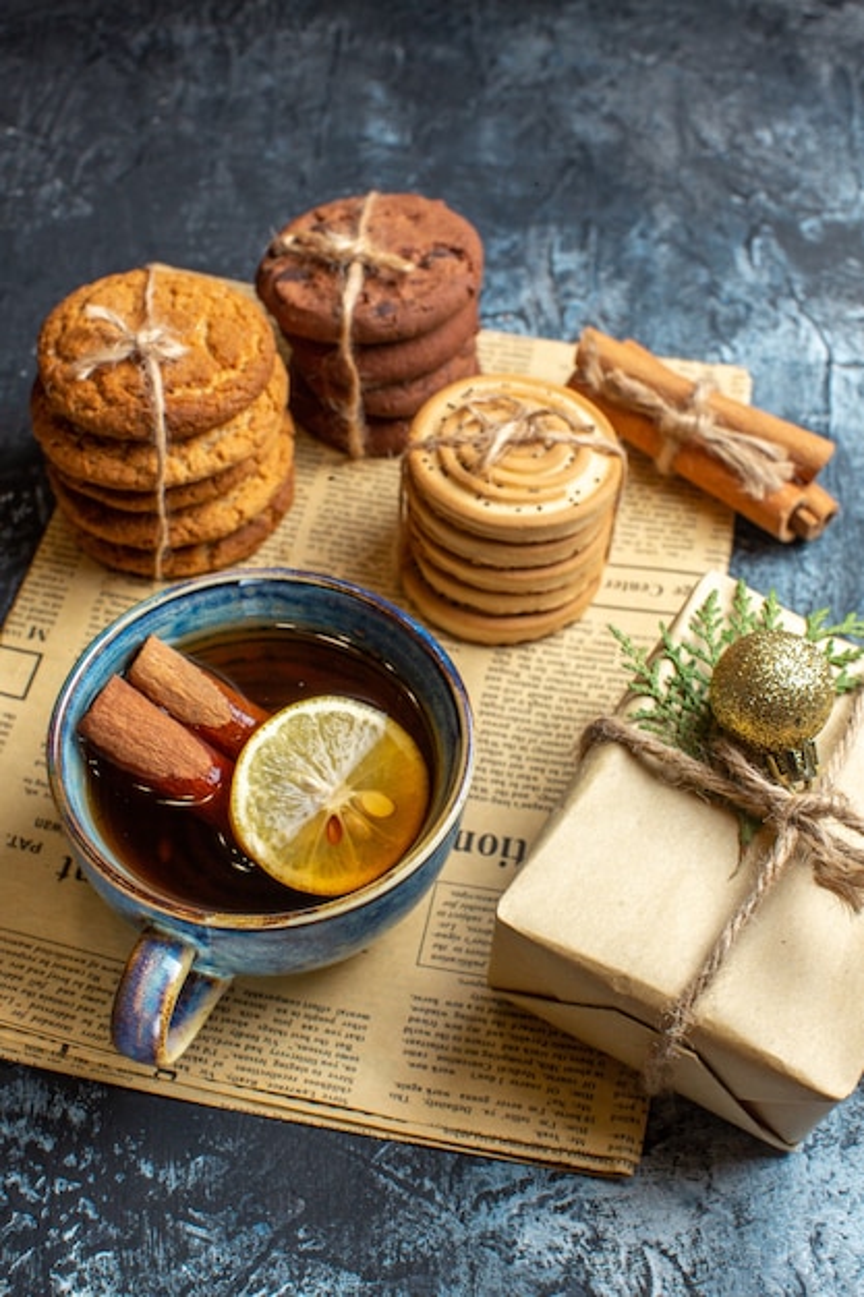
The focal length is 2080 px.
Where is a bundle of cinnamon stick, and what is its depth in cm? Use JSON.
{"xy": [709, 438], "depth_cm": 63.2}
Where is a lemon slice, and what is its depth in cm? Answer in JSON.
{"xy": [328, 794], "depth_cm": 52.5}
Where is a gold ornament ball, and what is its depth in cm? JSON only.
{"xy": [771, 690], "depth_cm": 49.8}
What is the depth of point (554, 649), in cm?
60.9
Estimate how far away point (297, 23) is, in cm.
80.1
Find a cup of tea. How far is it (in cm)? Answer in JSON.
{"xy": [189, 854], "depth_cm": 53.1}
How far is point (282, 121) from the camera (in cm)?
76.7
